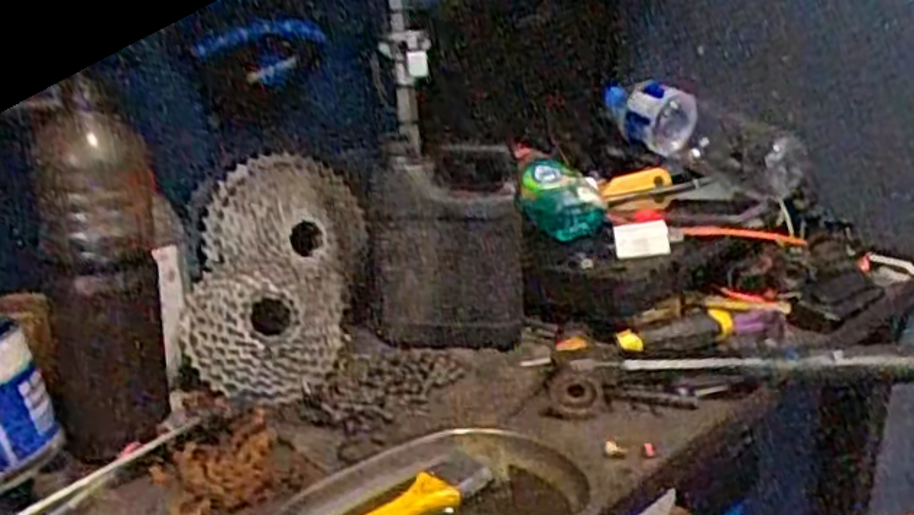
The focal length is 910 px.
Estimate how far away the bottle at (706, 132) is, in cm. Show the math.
Edges: (603, 96), (806, 176)
True size ≈ 26.1 cm
Size in pixels = √((806 - 603)² + (176 - 96)²) = 218 px
Depth = focal length · true size / size in pixels = 910 · 26.1 / 218 = 108.9 cm
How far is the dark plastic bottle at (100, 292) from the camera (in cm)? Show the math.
Edges: (79, 77), (114, 456)
True size ≈ 27.0 cm
Size in pixels = √((114 - 79)² + (456 - 77)²) = 381 px
Depth = focal length · true size / size in pixels = 910 · 27.0 / 381 = 64.5 cm
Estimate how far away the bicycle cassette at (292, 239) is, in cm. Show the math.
Edges: (195, 234), (367, 234)
True size ≈ 15.6 cm
Size in pixels = 367 - 195 = 172 px
Depth = focal length · true size / size in pixels = 910 · 15.6 / 172 = 82.5 cm
